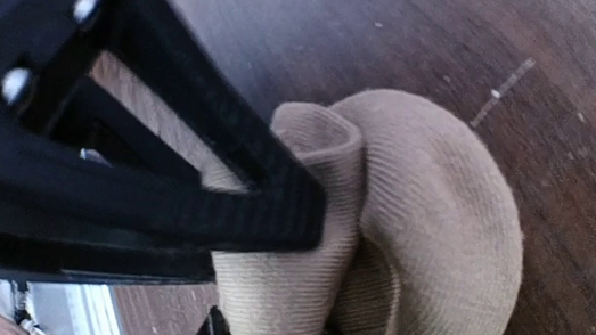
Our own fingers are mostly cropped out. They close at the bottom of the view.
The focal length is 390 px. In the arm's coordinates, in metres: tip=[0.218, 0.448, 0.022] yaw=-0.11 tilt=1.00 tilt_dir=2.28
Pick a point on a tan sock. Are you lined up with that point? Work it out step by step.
Tan sock: pixel (430, 237)
Where the gripper would land, going straight down: (301, 317)
Offset right in the image ≈ 0.044 m
Offset up in the image ≈ 0.026 m
Image right, in the arm's axes = (cos(yaw), sin(yaw)) = (cos(-0.11), sin(-0.11)) = (0.994, -0.110)
Image up, in the arm's axes = (-sin(yaw), cos(yaw)) = (0.110, 0.994)
Move = offset right × image right + offset up × image up = 0.044 × (0.994, -0.110) + 0.026 × (0.110, 0.994) = (0.047, 0.021) m
Goal = tip + move = (0.218, 0.448) + (0.047, 0.021) = (0.265, 0.469) m
Length of the move = √(0.047² + 0.021²) = 0.051 m
Lined up (within 0.02 m)? 0.051 ≥ 0.02, so no
